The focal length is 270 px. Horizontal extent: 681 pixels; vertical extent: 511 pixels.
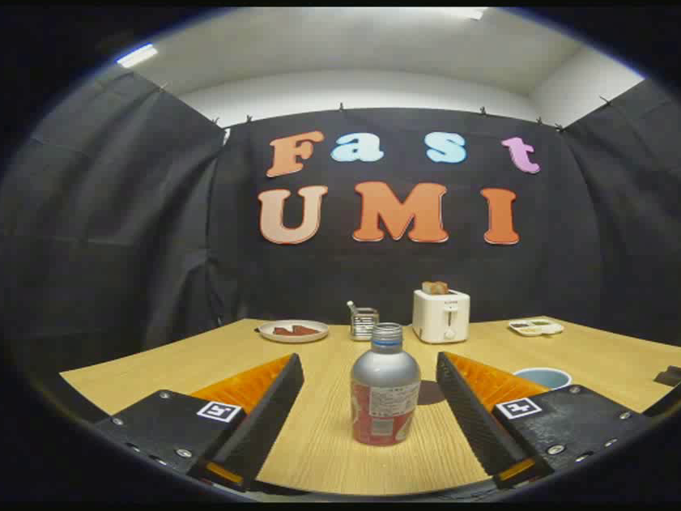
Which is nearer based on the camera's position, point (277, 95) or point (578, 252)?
point (578, 252)

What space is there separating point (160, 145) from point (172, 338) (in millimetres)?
794

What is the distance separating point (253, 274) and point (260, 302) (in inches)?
4.57

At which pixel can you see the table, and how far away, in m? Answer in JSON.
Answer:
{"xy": [321, 441], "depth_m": 0.239}

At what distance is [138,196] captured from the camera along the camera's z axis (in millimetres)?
663

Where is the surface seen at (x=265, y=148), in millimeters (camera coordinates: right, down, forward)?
(-305, -487, 949)

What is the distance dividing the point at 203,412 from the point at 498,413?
0.103m

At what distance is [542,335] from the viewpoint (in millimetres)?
552

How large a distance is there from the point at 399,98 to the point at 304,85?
0.512 meters

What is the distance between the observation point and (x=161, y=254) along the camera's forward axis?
0.771 m

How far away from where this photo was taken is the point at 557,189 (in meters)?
0.748

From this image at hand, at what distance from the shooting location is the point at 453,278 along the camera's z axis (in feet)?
2.653

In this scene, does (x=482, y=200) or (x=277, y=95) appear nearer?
(x=482, y=200)

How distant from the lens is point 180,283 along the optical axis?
2.749 ft

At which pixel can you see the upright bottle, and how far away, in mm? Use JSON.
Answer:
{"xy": [385, 386], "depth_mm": 206}

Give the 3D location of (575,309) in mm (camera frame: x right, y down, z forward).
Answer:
(903, 231, 703)

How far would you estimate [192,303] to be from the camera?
0.860m

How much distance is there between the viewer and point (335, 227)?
34.59 inches
